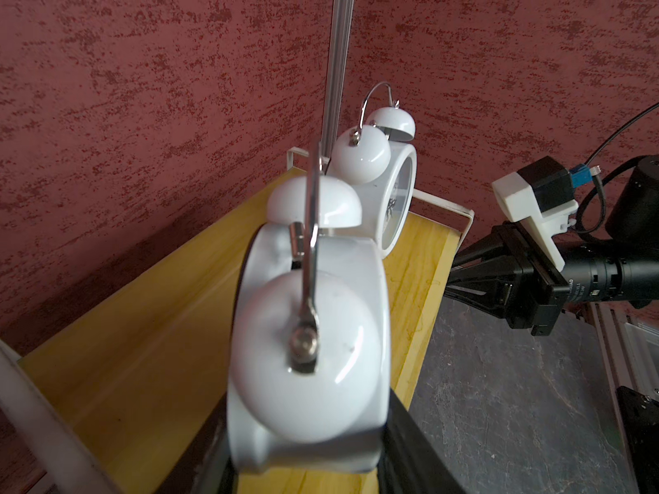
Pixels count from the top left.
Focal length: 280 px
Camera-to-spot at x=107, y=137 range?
283 mm.
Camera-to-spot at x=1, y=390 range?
112 mm.
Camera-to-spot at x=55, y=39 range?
219 mm.
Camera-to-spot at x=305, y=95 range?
625 mm.
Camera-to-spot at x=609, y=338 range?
653 mm.
